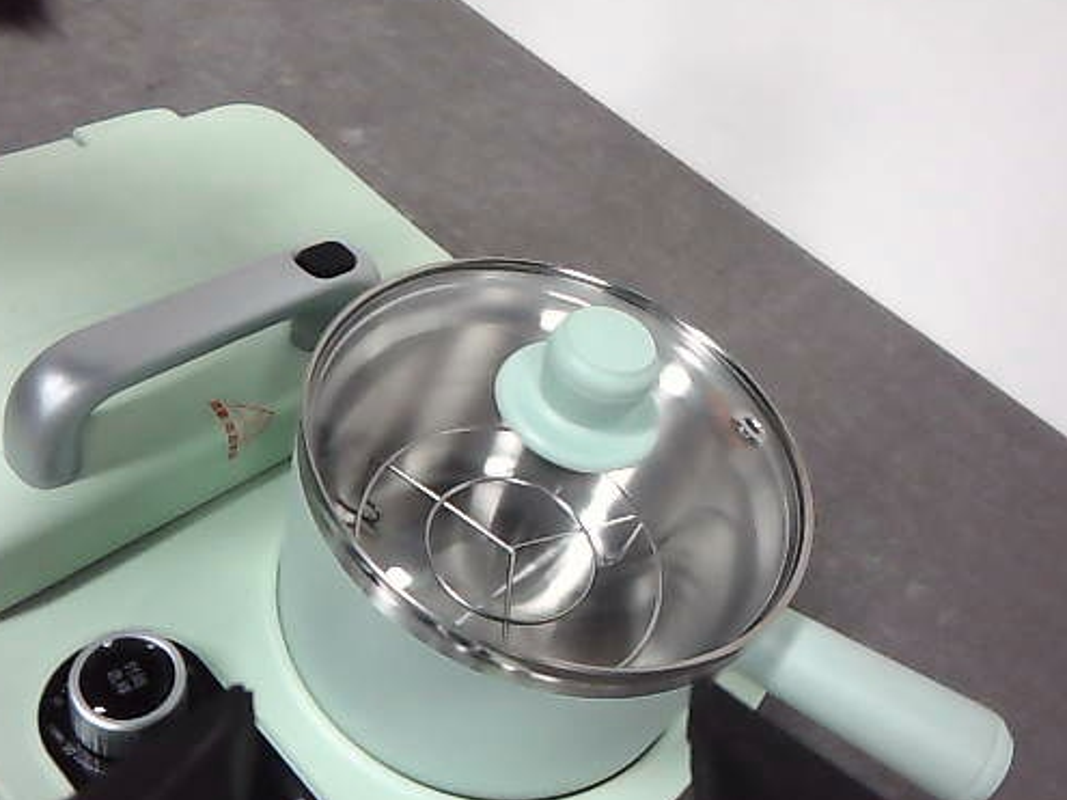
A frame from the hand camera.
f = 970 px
- For a two-finger grasp, how wide is the lid at <546, 533> (mm)?
= 152
- Does the small mint-green knob stretch wider than 70 mm? Reply YES or NO.
= NO.
- Estimate the camera's range to the lid at <546, 533>. Measure in mm.
= 345
